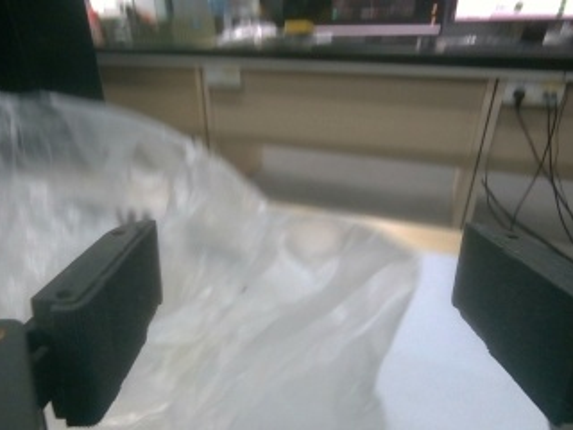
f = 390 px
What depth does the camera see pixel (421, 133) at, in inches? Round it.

About 62 in.

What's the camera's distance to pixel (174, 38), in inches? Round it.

Maybe 71 in.

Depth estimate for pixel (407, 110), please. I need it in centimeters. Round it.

154 cm.

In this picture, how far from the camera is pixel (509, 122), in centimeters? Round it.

I'd say 142 cm.

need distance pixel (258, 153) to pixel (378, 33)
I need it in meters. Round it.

It comes to 0.98 m.

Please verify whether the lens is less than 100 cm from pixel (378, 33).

No

